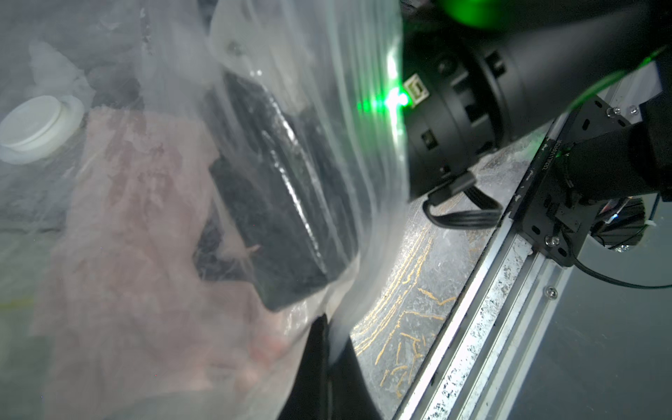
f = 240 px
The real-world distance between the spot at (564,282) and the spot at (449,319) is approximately 13.4 centimetres.
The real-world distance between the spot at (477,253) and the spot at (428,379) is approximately 12.4 centimetres.
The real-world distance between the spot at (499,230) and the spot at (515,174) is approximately 6.6 centimetres.
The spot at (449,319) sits 23.2 centimetres from the camera.
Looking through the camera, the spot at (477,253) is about 24.5 centimetres away.
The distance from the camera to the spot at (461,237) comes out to 24.5 centimetres.
